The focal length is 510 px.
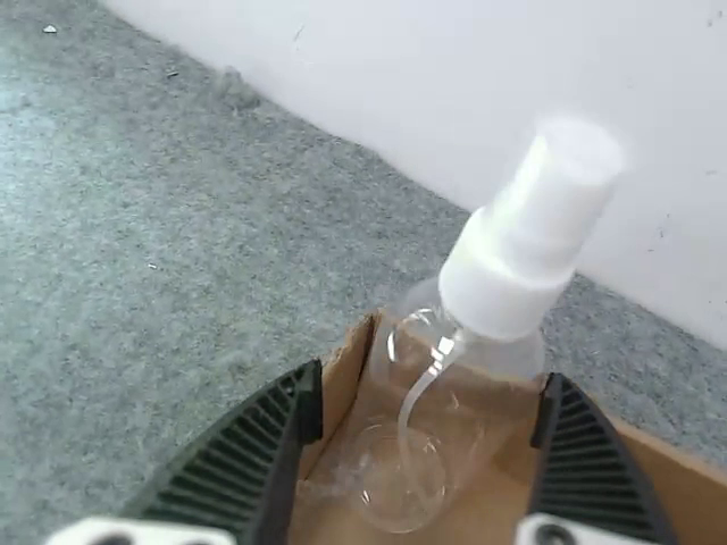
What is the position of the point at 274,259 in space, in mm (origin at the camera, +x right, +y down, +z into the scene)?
(-71, -10, 364)

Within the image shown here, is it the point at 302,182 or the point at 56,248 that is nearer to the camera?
the point at 56,248

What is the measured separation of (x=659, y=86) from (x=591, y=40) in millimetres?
50

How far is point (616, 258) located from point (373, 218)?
191mm

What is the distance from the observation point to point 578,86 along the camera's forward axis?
33.8cm

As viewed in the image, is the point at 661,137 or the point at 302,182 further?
the point at 302,182

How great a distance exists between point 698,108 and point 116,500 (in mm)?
380

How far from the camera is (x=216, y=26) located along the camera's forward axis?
0.475m

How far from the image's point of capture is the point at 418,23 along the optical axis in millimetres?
372

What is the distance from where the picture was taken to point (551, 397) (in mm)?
97

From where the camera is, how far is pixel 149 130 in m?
0.433

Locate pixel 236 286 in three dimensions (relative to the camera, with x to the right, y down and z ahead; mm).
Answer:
(-92, 9, 342)

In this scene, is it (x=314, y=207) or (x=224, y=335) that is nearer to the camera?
(x=224, y=335)

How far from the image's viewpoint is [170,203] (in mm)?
383

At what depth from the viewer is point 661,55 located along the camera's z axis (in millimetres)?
299

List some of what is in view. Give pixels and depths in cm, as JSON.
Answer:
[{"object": "white wall", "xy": [341, 69], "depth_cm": 43.4}]

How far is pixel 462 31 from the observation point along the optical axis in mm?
358

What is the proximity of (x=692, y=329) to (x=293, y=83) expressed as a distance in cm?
39.3
